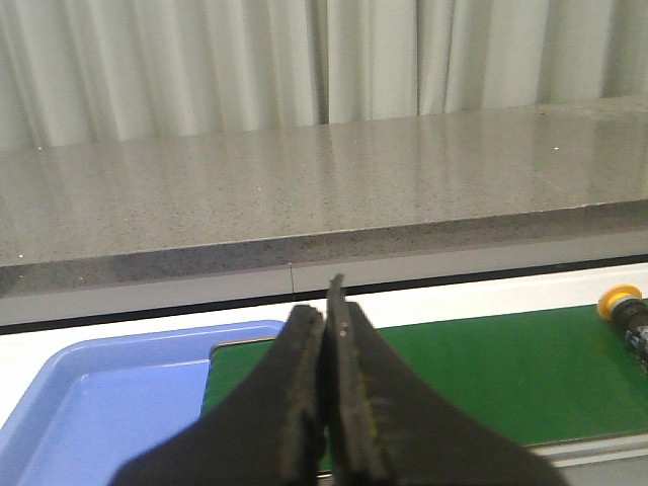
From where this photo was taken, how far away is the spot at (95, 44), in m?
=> about 1.107 metres
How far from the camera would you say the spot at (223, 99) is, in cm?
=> about 122.4 centimetres
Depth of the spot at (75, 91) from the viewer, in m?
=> about 1.154 metres
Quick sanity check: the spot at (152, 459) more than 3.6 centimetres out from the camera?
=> yes
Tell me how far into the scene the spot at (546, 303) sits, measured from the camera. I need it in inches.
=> about 23.9 inches
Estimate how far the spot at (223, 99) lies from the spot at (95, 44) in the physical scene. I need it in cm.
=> about 29.7 centimetres
